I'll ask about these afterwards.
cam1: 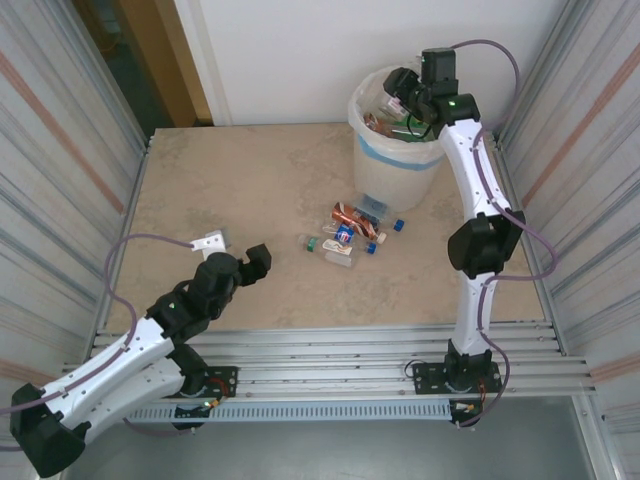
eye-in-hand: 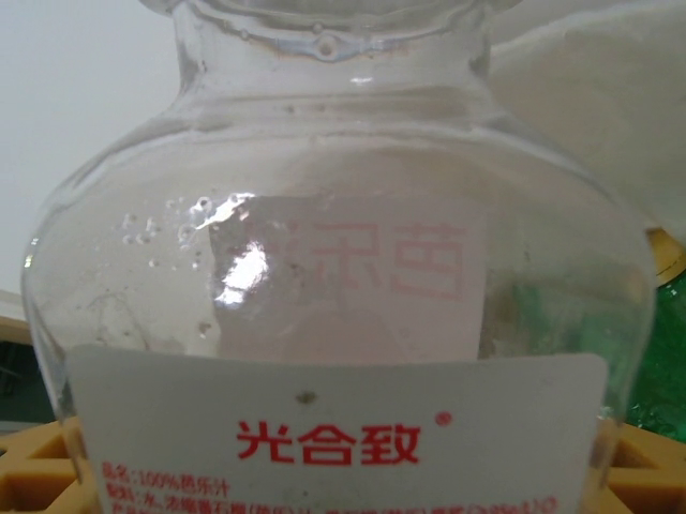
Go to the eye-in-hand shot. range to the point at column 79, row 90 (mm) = 289
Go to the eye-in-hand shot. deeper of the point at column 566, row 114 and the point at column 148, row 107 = point at column 148, row 107
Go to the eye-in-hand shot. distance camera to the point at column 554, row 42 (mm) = 128
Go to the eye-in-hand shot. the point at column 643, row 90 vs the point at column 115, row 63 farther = point at column 115, row 63
